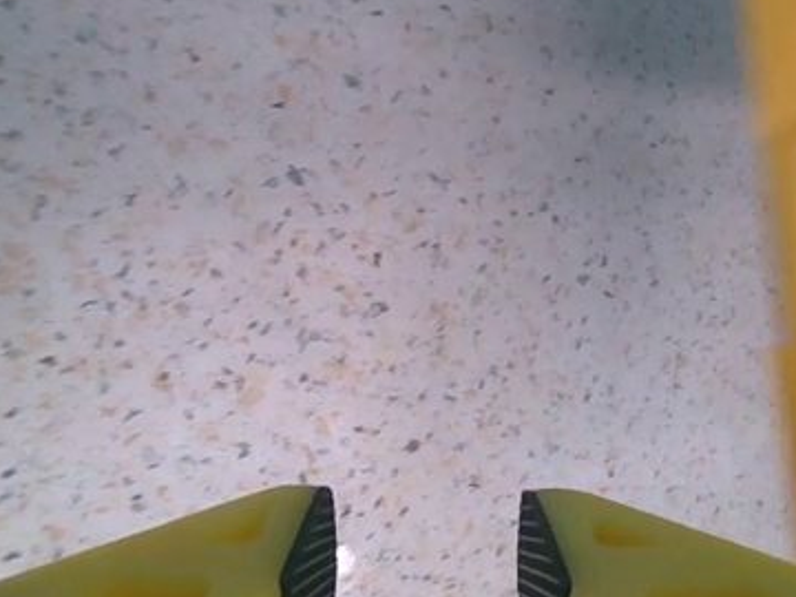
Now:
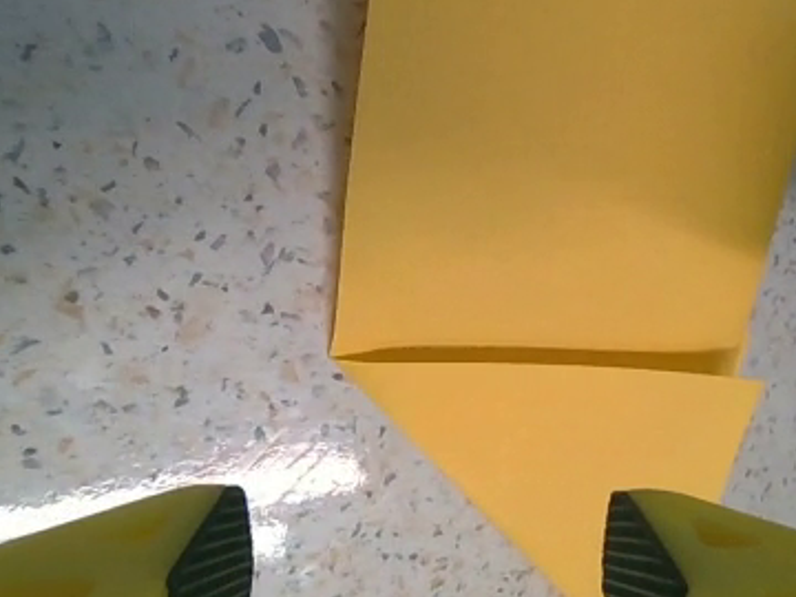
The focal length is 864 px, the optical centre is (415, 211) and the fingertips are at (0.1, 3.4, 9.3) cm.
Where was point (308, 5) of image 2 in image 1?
[321, 149]
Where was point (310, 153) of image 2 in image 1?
[328, 257]
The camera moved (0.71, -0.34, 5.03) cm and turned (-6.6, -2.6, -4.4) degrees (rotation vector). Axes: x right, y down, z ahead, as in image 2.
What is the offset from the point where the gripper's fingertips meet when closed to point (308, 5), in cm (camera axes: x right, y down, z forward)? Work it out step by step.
Match in image 1: (321, 149)
Lens distortion: small
Without the rotation = (321, 149) rotated by (6.6, 2.6, 4.4) degrees = (368, 43)
Shift in x = 368 − 308 = 60 px
Pixels from centre = 368 − 415 = -47 px
Depth = (focal length × move right − pixels from centre × move ahead) / shift = (864 × 0.71 − (-47) × 5.03) / 60 = (613.44 − (-236.41)) / 60 = 849.85 / 60 = 14.2 cm
Right of the camera = (x − centre x) × depth / focal length = (308 − 415) × 14.2 / 864 = -1.8 cm
Down from the camera = (y − centre y) × depth / focal length = (5 − 211) × 14.2 / 864 = -3.4 cm
From the fingertips = (right, down, depth) − fingertips = (-1.8, -3.4, 14.2) − (0.1, 3.4, 9.3) = (-1.9, -6.8, 4.9) cm
Between the fingers? no
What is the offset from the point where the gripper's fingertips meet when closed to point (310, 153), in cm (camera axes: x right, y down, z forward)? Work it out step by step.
Match in image 1: (328, 257)
Lens distortion: small
Without the rotation = (328, 257) rotated by (6.6, 2.6, 4.4) degrees = (368, 152)
Shift in x = 368 − 310 = 58 px
Pixels from centre = 368 − 415 = -47 px
Depth = (focal length × move right − pixels from centre × move ahead) / shift = (864 × 0.71 − (-47) × 5.03) / 58 = (613.44 − (-236.41)) / 58 = 849.85 / 58 = 14.7 cm
Right of the camera = (x − centre x) × depth / focal length = (310 − 415) × 14.7 / 864 = -1.8 cm
Down from the camera = (y − centre y) × depth / focal length = (153 − 211) × 14.7 / 864 = -1.0 cm
From the fingertips = (right, down, depth) − fingertips = (-1.8, -1.0, 14.7) − (0.1, 3.4, 9.3) = (-1.9, -4.4, 5.4) cm
Between the fingers? no
